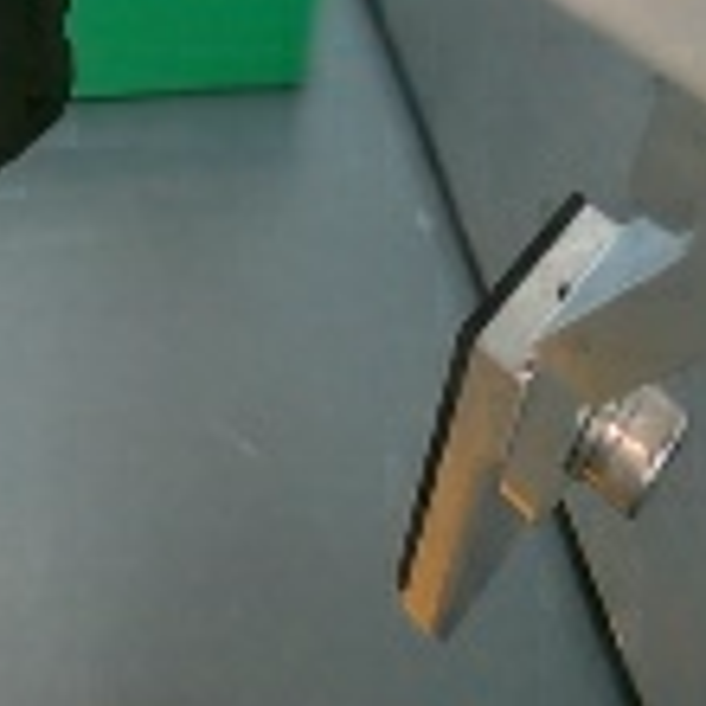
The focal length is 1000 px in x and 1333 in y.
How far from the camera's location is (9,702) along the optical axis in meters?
0.240

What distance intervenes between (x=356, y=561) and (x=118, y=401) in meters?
0.081

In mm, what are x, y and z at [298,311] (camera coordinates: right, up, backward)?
(-19, 10, -337)

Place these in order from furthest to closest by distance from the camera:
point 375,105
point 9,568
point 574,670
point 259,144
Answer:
point 375,105, point 259,144, point 574,670, point 9,568

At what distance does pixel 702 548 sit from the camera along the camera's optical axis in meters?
0.278

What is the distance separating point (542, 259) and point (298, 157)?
268 mm

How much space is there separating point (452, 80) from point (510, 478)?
28.6 cm

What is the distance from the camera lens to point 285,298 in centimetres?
33.9

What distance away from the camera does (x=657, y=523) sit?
0.288 metres

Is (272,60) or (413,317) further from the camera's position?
(272,60)

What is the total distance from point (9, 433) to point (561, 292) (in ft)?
0.691

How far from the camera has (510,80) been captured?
373 mm

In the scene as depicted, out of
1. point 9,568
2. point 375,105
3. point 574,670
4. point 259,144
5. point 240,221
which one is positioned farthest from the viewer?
point 375,105

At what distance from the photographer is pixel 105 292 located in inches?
12.74

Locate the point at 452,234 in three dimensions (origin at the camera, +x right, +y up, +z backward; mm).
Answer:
(33, 31, -373)

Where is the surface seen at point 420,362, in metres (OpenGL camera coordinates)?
(0.021, -0.003, -0.336)

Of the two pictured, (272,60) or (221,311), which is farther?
(272,60)

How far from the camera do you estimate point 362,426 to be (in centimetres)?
31.6

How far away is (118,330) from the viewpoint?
1.036 ft

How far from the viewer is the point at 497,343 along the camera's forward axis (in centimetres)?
11.5

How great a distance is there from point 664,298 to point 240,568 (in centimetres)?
19.1

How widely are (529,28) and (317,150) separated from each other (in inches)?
3.09

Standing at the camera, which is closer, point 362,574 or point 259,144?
point 362,574
